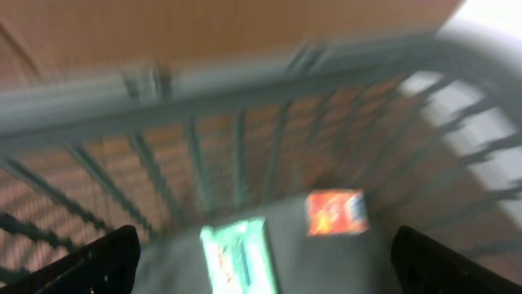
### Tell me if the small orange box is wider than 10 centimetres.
nope

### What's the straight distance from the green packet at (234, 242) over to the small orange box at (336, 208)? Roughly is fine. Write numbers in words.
fifteen centimetres

